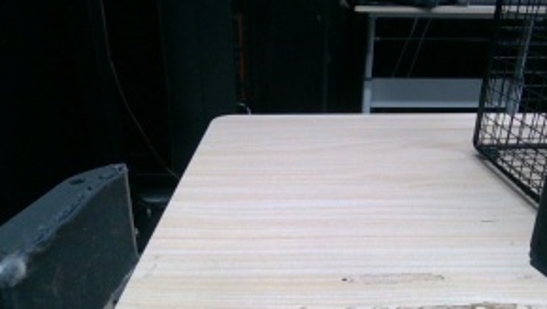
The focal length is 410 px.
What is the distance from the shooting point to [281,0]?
1611 millimetres

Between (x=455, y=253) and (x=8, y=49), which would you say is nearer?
(x=455, y=253)

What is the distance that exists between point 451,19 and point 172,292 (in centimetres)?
204.9

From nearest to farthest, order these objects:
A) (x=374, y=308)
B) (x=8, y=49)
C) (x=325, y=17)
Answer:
(x=374, y=308) → (x=8, y=49) → (x=325, y=17)

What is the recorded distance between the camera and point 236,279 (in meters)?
0.230

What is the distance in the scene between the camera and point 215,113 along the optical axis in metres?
1.617

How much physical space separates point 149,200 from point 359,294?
1470mm

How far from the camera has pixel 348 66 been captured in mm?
1977

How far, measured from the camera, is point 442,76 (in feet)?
6.628

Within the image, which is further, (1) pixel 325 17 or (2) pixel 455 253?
(1) pixel 325 17

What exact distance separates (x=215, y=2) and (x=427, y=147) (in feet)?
4.049

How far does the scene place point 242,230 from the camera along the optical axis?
0.276 meters

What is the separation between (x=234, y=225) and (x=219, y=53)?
4.358 ft

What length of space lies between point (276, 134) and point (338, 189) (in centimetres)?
13.7

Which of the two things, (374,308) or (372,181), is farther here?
(372,181)

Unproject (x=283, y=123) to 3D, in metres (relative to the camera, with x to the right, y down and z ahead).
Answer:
(0.013, -0.036, 0.480)

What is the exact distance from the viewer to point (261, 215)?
0.958 ft

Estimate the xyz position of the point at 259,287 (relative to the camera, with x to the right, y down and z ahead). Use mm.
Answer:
(-7, 72, 223)

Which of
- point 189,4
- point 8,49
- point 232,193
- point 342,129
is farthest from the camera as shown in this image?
point 189,4

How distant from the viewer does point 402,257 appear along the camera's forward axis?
0.244 metres

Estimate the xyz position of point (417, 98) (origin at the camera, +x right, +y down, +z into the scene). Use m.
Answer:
(0.707, -0.273, 1.968)

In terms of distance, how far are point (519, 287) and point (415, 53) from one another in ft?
6.370

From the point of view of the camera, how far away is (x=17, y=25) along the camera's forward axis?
3.552 ft
